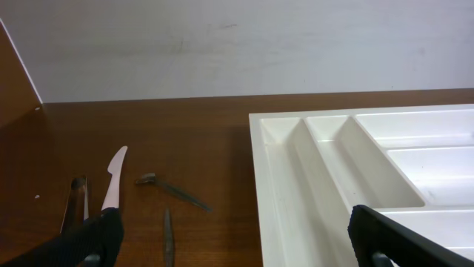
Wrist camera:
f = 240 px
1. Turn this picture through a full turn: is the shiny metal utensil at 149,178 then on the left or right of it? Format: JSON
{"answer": "left"}
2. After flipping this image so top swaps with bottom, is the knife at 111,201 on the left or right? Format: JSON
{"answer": "left"}
